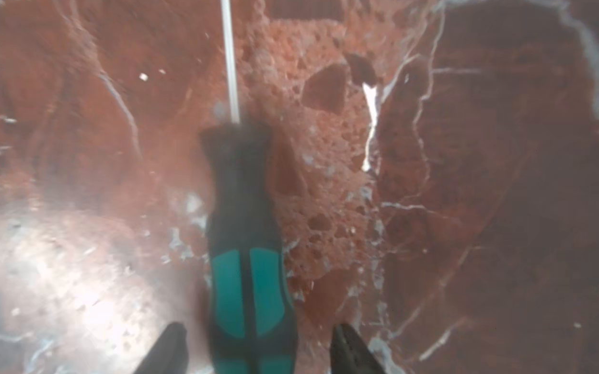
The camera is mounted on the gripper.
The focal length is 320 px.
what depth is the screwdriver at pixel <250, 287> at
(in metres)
It's about 0.090 m away.
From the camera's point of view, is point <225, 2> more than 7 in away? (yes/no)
no
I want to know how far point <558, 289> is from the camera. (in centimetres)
Around 13.0 cm.
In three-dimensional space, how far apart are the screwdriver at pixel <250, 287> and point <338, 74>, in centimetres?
About 7.0 cm apart.
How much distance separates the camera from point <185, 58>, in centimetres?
Roughly 10.2 cm.
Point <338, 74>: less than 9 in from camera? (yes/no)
yes
